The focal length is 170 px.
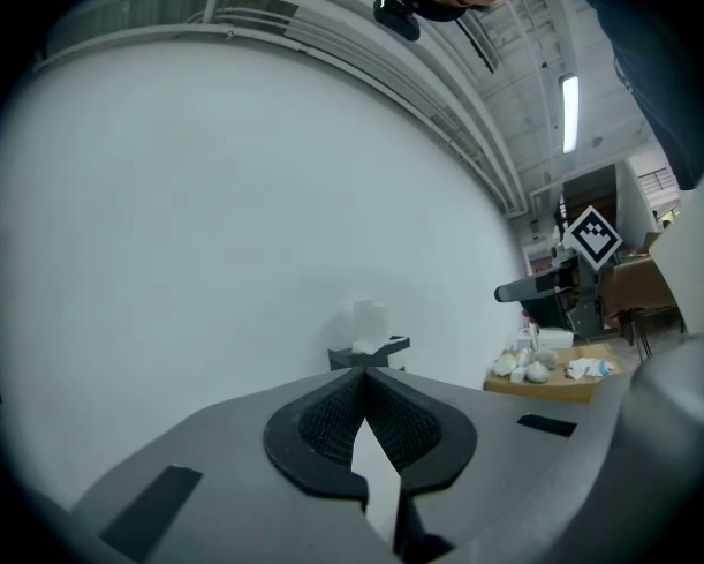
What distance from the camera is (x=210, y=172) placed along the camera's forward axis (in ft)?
0.928

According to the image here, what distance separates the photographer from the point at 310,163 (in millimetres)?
428

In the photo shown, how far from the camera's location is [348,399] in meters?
0.088

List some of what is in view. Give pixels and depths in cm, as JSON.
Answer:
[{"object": "roll", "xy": [369, 324], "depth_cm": 36.0}]

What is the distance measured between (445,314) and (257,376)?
637 millimetres

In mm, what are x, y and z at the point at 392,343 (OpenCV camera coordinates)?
(85, 130, 351)

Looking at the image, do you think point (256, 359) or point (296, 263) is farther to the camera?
point (296, 263)

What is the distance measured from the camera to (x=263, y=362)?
11.22 inches

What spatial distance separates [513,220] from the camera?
2.700 meters

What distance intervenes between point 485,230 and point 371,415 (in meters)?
1.709

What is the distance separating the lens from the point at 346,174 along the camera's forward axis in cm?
49.1

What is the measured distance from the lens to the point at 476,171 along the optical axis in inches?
62.30

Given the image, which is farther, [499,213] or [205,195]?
[499,213]

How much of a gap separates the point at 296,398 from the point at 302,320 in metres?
0.284

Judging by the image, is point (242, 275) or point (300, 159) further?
point (300, 159)

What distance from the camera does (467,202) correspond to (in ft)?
3.663

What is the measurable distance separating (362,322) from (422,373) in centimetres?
31.4

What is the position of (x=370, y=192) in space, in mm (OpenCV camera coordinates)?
(59, -295, 530)
